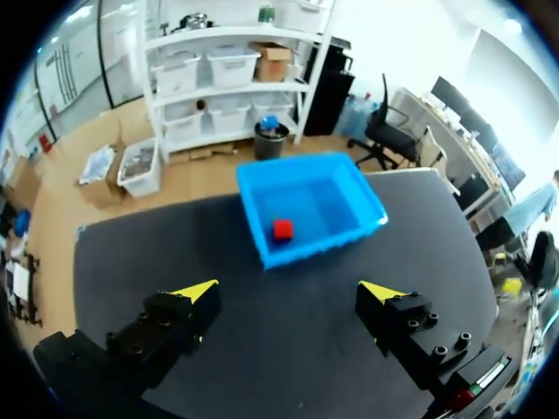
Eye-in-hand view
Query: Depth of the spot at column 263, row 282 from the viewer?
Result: 11.1 in
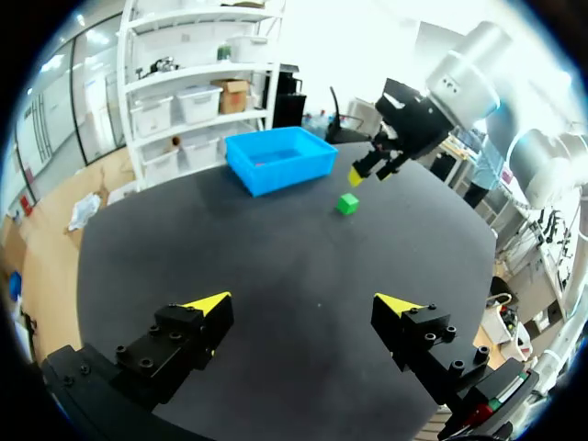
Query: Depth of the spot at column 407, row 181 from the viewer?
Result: 22.7 in
